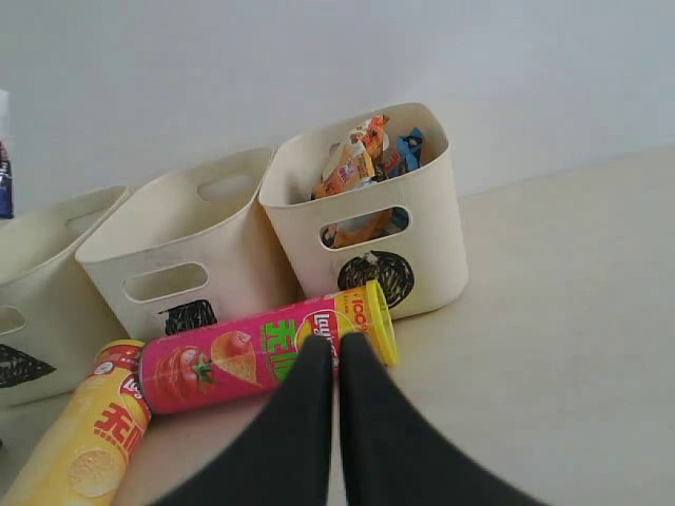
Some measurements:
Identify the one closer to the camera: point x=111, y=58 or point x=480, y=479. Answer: point x=480, y=479
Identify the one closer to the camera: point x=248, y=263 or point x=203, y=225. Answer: point x=248, y=263
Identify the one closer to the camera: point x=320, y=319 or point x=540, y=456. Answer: point x=540, y=456
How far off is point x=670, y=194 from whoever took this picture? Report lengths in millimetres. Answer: 538
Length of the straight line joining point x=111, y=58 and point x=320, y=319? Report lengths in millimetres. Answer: 417
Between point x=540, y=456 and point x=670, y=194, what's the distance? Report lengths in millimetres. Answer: 351
